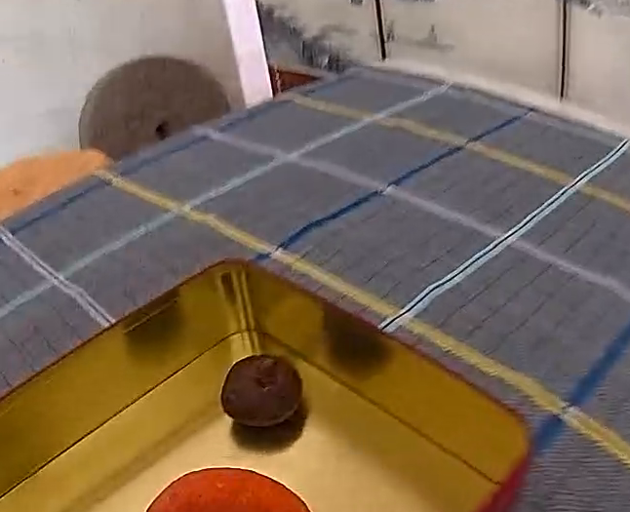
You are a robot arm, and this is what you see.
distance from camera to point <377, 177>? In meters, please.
Roughly 0.462 meters.
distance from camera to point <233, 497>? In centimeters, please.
Point <233, 497> sits about 10.7 centimeters away.
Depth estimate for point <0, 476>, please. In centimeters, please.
Estimated at 23.4 centimeters.
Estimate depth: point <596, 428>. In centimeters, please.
Close to 24.9 centimeters.
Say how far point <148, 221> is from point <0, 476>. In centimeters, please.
I'd say 24.3 centimeters.
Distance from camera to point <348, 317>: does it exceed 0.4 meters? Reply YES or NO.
NO
